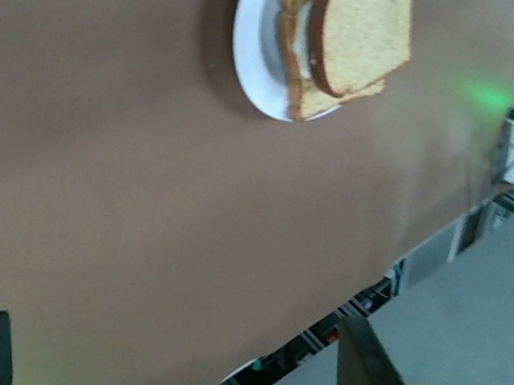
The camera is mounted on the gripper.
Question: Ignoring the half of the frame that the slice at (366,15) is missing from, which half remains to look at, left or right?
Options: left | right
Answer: right

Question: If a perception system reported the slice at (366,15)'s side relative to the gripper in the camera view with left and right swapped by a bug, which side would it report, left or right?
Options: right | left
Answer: left

